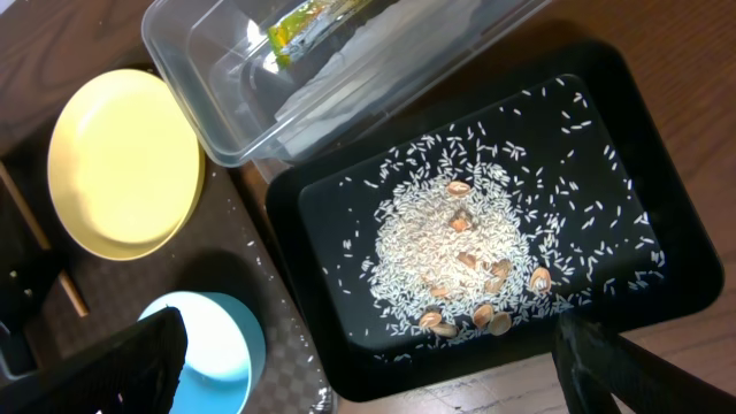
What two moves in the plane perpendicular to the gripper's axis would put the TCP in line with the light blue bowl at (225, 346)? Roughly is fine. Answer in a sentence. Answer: Move 13 cm to the left and 19 cm down to align with the light blue bowl at (225, 346).
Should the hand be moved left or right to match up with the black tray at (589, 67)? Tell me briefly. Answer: Hmm, right.
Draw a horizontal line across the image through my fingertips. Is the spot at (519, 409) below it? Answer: Yes.
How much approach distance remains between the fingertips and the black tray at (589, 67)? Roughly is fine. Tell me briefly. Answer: About 21 cm along the axis.
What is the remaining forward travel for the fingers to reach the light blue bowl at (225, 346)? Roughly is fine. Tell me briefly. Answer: 19 cm from the fingertips.
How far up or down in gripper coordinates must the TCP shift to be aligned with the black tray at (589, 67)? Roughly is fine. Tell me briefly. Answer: Move 5 cm up.
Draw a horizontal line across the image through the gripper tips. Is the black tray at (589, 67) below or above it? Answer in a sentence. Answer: The black tray at (589, 67) appears above the gripper tips in the image.
